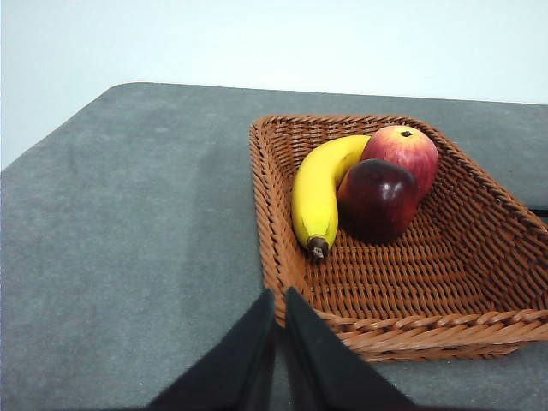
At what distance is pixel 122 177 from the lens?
40.4cm

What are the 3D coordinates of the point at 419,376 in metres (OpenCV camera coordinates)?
(0.082, 0.100, 0.230)

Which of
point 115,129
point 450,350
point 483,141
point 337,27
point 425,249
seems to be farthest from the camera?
point 337,27

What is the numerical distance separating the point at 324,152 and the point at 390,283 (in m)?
0.137

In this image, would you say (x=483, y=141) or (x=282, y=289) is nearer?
(x=282, y=289)

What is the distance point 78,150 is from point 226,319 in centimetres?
30.9

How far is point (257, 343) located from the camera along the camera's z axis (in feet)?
0.286

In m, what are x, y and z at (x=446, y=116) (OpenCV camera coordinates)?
(0.267, -0.145, 0.629)

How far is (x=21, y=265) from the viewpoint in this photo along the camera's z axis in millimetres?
287

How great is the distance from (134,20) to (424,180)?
534mm

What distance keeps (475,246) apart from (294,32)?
475 mm

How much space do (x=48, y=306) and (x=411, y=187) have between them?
27.0cm

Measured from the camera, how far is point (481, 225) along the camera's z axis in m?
0.299

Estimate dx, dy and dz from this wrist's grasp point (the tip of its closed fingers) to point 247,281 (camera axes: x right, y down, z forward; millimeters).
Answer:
(-26, 26, 164)

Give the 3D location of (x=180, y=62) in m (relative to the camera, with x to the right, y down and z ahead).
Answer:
(-0.169, -0.243, 0.659)

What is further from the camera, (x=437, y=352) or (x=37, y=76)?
(x=37, y=76)

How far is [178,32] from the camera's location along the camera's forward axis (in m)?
0.633

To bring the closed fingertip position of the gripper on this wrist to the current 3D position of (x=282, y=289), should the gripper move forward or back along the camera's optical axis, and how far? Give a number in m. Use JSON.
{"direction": "forward", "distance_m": 0.077}

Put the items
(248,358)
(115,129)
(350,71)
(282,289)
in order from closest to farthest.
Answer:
(248,358), (282,289), (115,129), (350,71)

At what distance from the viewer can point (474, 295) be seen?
276 millimetres

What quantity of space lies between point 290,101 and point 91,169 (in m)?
0.347

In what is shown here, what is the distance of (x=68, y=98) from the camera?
0.689 m

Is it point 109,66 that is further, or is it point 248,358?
point 109,66

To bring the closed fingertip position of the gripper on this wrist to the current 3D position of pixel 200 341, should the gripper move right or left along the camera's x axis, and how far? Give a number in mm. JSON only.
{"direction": "left", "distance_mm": 50}

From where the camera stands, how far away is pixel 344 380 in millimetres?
73

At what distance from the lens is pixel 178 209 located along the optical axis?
0.361m

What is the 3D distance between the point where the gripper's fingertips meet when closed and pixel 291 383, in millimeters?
120
